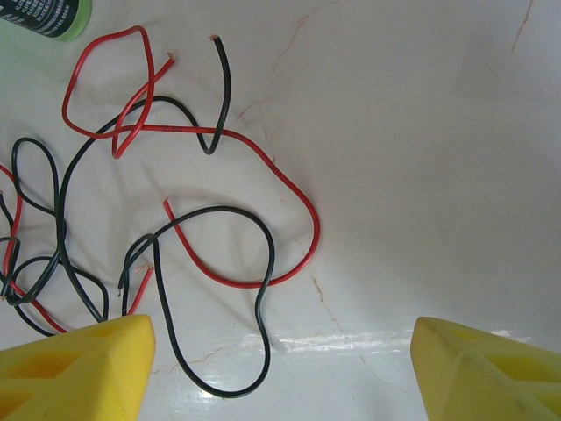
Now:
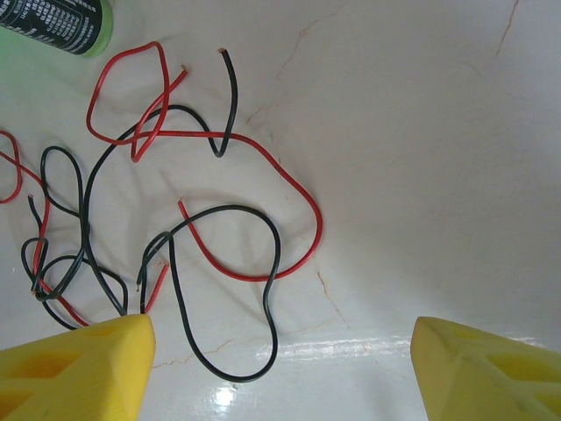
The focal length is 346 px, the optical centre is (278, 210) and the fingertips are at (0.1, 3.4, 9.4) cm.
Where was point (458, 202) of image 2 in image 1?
[462, 206]
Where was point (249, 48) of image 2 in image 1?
[243, 36]
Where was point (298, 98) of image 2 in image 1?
[295, 92]
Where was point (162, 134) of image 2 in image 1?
[146, 128]
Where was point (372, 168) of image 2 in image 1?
[373, 170]
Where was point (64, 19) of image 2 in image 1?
out of view
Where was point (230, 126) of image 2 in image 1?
[222, 122]
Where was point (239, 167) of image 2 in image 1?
[231, 165]
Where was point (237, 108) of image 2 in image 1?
[230, 101]
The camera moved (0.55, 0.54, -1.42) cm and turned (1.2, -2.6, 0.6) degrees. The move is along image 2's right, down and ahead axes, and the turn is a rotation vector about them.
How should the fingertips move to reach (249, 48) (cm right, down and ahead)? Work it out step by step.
In image 1: (243, 36)
Lens distortion: small
With the camera's turn undone = (243, 36) rotated by (-1.2, 2.6, -0.6) degrees = (257, 46)
Shift in x = 257 - 249 = 8 px, too small to triangulate
Estimated depth ≈ 21.6 cm
Right of the camera = (x - centre x) × depth / focal length = (249 - 278) × 21.6 / 346 = -1.8 cm
Down from the camera = (y - centre y) × depth / focal length = (48 - 210) × 21.6 / 346 = -10.1 cm
Offset = (right, down, depth) - fingertips = (-1.8, -10.1, 21.6) - (0.1, 3.4, 9.4) = (-1.9, -13.5, 12.2) cm
Would the fingertips close on that exact spot? no
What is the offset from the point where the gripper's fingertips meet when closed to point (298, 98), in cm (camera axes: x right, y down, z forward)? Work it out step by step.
In image 1: (295, 92)
Lens distortion: small
With the camera's turn undone = (295, 92) rotated by (-1.2, 2.6, -0.6) degrees = (309, 99)
Shift in x = 309 - 298 = 11 px
Pixels from centre = 309 - 278 = 31 px
Depth = (focal length × move right - pixels from centre × move ahead) / shift = (346 × 0.55 - 31 × (-1.42)) / 11 = (190.3 - (-44.02)) / 11 = 234.32 / 11 = 21.3 cm
Right of the camera = (x - centre x) × depth / focal length = (298 - 278) × 21.3 / 346 = 1.2 cm
Down from the camera = (y - centre y) × depth / focal length = (98 - 210) × 21.3 / 346 = -6.9 cm
Offset = (right, down, depth) - fingertips = (1.2, -6.9, 21.3) - (0.1, 3.4, 9.4) = (1.1, -10.3, 11.9) cm
Would the fingertips close on that exact spot? no
